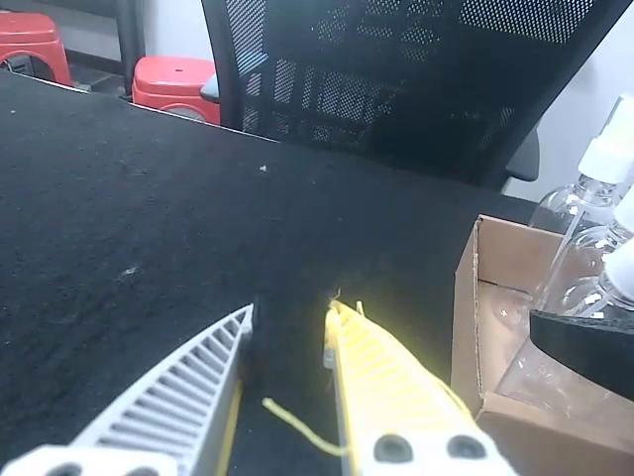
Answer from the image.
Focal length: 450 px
<question>Could you check which is nearer to the camera, the spot at column 602, row 83 or the spot at column 160, row 384?</question>
<answer>The spot at column 160, row 384 is closest.</answer>
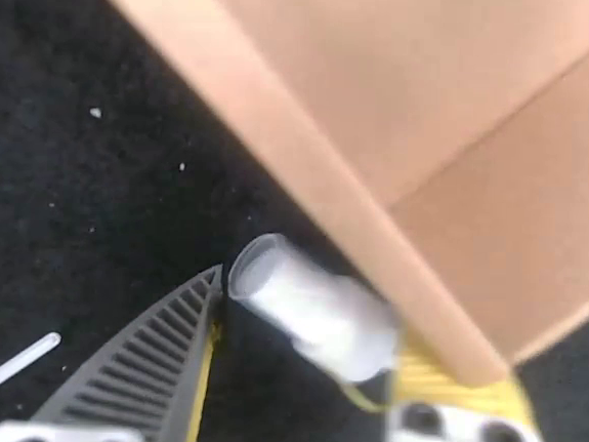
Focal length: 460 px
<question>Could you check which is nearer to the camera, the spot at column 552, row 270 or the spot at column 84, row 267?</question>
<answer>The spot at column 552, row 270 is closest.</answer>
